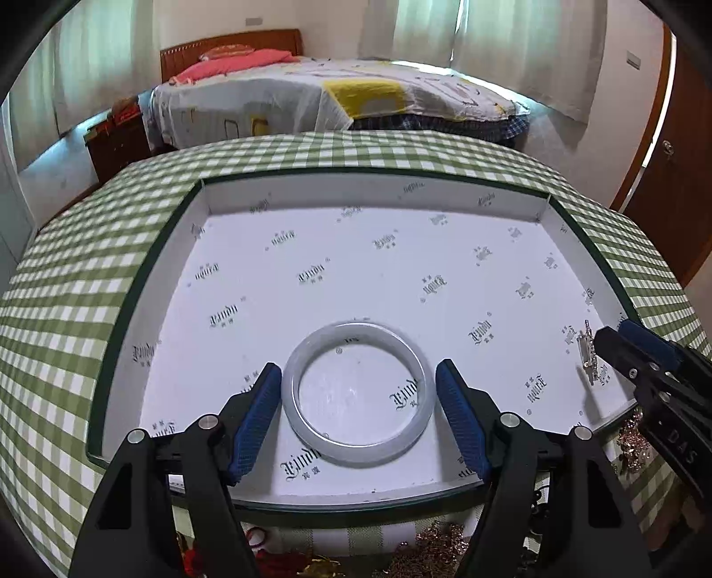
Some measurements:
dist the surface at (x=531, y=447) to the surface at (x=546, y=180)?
41 cm
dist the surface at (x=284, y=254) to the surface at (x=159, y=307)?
9 cm
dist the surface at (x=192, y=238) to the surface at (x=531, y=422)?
25 cm
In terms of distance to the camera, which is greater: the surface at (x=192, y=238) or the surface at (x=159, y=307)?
The surface at (x=192, y=238)
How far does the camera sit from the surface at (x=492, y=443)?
6 cm
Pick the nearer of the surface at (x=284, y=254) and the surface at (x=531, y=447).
The surface at (x=531, y=447)
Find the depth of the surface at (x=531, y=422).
11 cm
